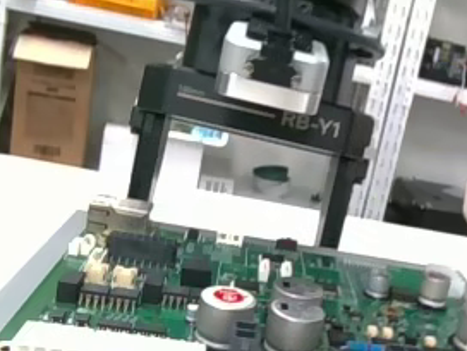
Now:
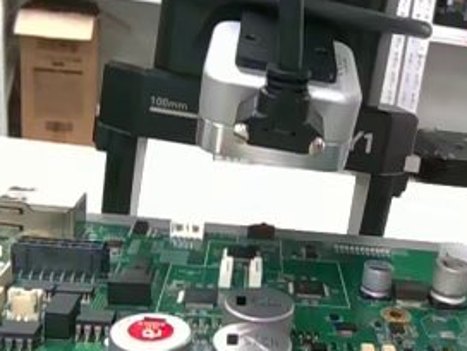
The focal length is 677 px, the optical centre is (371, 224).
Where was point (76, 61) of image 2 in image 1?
[70, 87]
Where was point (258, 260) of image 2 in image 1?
[287, 263]
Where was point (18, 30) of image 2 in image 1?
[16, 54]
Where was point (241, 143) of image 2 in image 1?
moved
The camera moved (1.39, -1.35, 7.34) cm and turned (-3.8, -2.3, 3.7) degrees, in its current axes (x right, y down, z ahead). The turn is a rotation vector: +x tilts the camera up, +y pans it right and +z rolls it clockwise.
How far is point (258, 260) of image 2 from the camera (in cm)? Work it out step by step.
In image 1: (287, 263)
Lens distortion: small
With the camera's turn undone = (287, 263) rotated by (3.8, 2.3, -3.7) degrees = (316, 222)
Parallax in x = 316 - 258 = 58 px
Pixels from centre = 316 - 371 = -55 px
Depth = (focal length · move right - pixels from centre · move ahead) / parallax = (677 · 1.39 - (-55) · 7.34) / 58 = (941.03 - (-403.7)) / 58 = 1344.73 / 58 = 23.2 cm
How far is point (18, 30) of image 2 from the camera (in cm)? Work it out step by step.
In image 1: (16, 54)
Lens distortion: too large to triangulate
Estimated depth ≈ 214.7 cm
